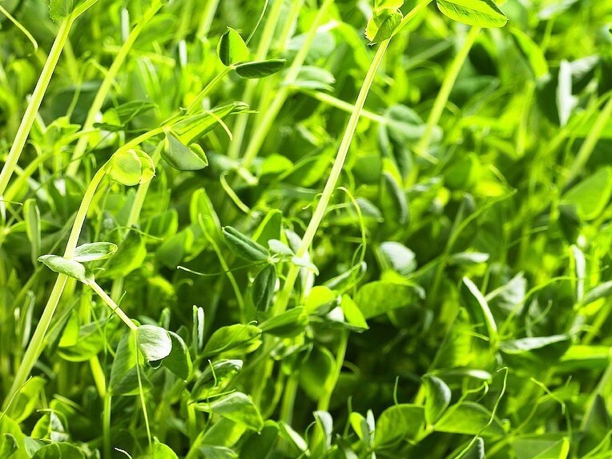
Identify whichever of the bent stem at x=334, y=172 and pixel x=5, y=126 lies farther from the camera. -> It would be pixel x=5, y=126.
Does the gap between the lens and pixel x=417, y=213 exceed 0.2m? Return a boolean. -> True
